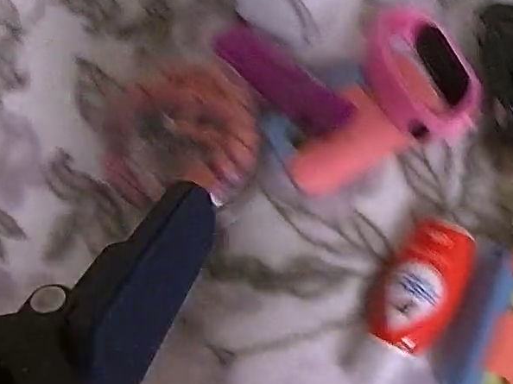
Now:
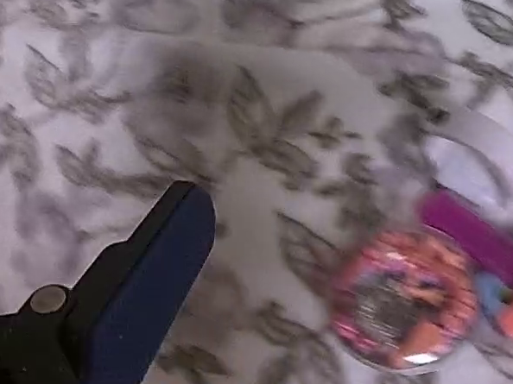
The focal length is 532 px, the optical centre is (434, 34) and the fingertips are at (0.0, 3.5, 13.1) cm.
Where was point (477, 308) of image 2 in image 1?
[259, 150]
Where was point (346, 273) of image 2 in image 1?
[124, 112]
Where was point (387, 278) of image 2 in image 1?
[161, 115]
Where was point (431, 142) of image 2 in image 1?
out of view
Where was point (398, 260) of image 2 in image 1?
[176, 94]
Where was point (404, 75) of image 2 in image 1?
out of view
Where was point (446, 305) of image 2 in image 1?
[221, 144]
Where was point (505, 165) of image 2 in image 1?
out of view
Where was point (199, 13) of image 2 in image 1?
out of view
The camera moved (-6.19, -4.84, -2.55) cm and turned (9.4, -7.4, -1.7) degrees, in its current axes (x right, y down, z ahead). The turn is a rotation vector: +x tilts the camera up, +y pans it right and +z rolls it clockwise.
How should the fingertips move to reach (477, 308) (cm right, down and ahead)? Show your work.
Match in image 1: (259, 150)
Lens distortion: large, but it mostly cancels out here
Corrected for the turn = (259, 150) rotated by (-9.4, 7.4, 1.7) degrees = (321, 236)
Shift in x = 321 - 477 = -156 px
Pixels from centre = 321 - 434 = -113 px
Depth = (focal length * move right - pixels from centre * move ahead) / shift = (532 * (-6.19) - (-113) * (-2.55)) / (-156) = (-3293.08 - 288.15) / (-156) = -3581.23 / (-156) = 23.0 cm
Right of the camera ~ 2.0 cm
Down from the camera ~ 13.2 cm
From the fingertips = (right, down, depth) - fingertips = (2.0, 13.2, 23.0) - (0.0, 3.5, 13.1) = (2.0, 9.7, 9.9) cm
Between the fingers? no
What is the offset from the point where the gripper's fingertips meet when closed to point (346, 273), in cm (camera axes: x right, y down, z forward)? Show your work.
Match in image 1: (124, 112)
Lens distortion: too large to triangulate
Depth ~ 21.4 cm
Right of the camera ~ -3.8 cm
Down from the camera ~ 10.5 cm
From the fingertips = (right, down, depth) - fingertips = (-3.8, 10.5, 21.4) - (0.0, 3.5, 13.1) = (-3.8, 7.0, 8.3) cm
Between the fingers? no
